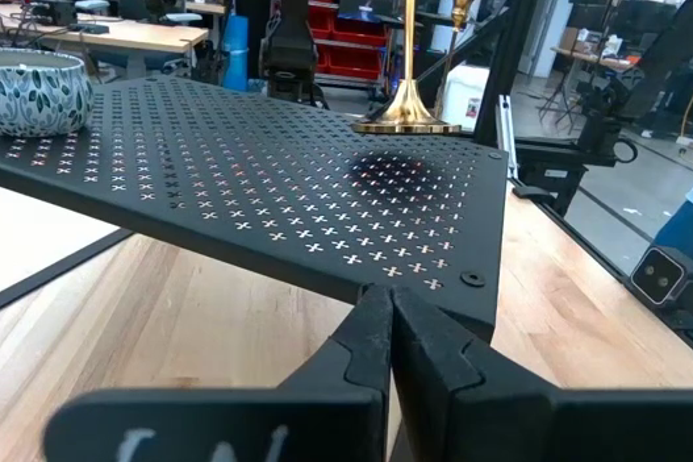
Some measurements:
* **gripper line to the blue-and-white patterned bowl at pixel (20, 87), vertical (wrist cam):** 0.05 meters up.
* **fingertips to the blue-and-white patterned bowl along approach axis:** 0.12 meters.
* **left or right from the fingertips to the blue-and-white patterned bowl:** Left.
